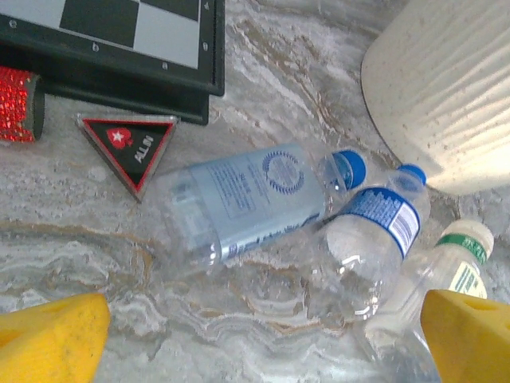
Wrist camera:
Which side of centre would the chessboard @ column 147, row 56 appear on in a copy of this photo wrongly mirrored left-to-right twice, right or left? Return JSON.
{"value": "left"}
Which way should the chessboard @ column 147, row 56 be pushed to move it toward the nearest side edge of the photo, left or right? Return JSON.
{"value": "left"}
